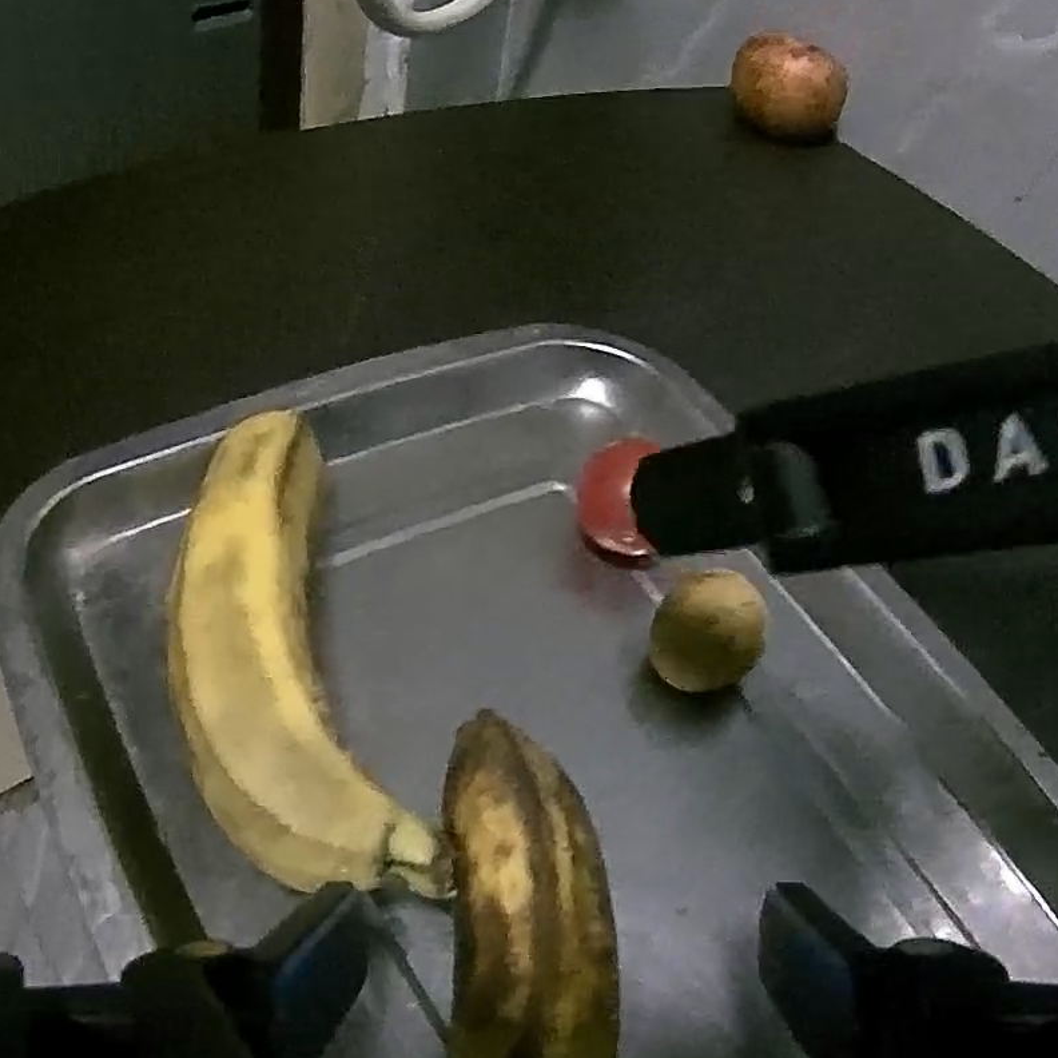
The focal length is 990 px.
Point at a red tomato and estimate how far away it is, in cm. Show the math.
Position in the image: (603, 505)
Endpoints: (612, 556), (618, 439)
Apparent span = √((618 - 612)² + (556 - 439)²) = 117 px
Actual span ≈ 3.0 cm
Distance from the camera = focal length · actual span / apparent span = 990 · 3.0 / 117 = 25.4 cm
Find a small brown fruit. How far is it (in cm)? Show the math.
Position in the image: (708, 628)
Endpoints: (651, 625), (765, 641)
Apparent span = √((765 - 651)² + (641 - 625)²) = 115 px
Actual span ≈ 2.7 cm
Distance from the camera = focal length · actual span / apparent span = 990 · 2.7 / 115 = 23.2 cm
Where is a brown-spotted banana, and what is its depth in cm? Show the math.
Position in the image: (535, 939)
Endpoints: (456, 936), (616, 944)
Apparent span = √((616 - 456)² + (944 - 936)²) = 160 px
Actual span ≈ 2.8 cm
Distance from the camera = focal length · actual span / apparent span = 990 · 2.8 / 160 = 17.3 cm
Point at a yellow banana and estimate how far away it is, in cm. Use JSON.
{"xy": [245, 672], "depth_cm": 18.1}
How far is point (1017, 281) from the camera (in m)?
0.431
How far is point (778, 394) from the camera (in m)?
0.326
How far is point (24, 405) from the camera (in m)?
0.264
